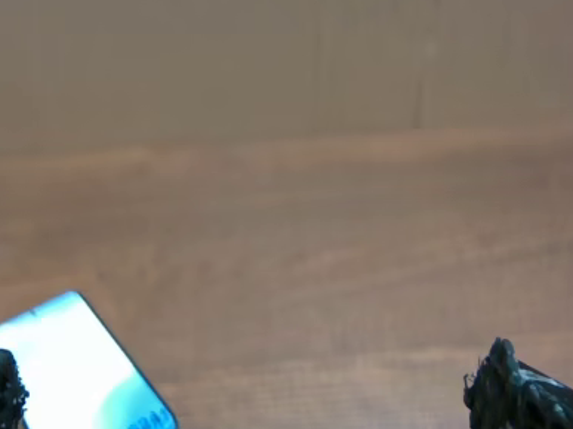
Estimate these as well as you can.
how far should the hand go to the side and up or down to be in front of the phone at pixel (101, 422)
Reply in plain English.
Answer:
Just 9.4 cm left and 17.5 cm down.
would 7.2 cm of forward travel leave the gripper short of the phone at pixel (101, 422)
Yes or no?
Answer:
yes
